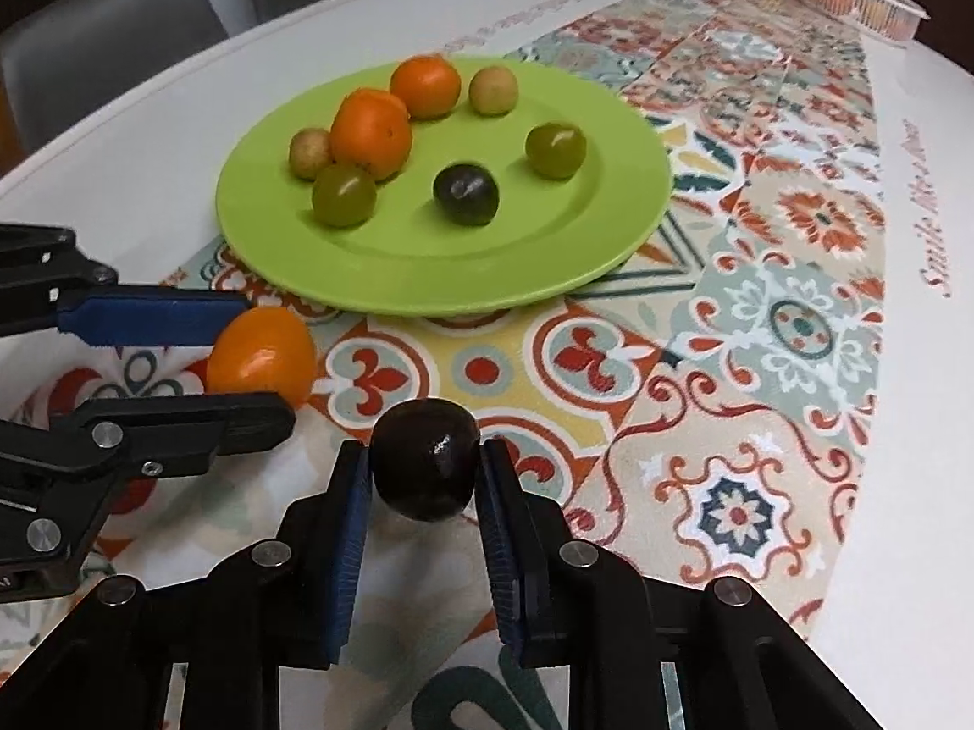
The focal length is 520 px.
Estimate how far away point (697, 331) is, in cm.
18.1
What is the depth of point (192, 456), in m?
0.106
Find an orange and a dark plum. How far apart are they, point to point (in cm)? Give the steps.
Orange: at (263, 360), depth ≈ 13.1 cm
Dark plum: at (426, 460), depth ≈ 11.4 cm
Offset across the image ≈ 4.7 cm
Depth offset = 13.1 − 11.4 = 1.7 cm
Straight-line distance = √(offset across the image² + depth offset²) = √(4.7² + 1.7²) = 5.0 cm
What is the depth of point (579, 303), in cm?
19.5
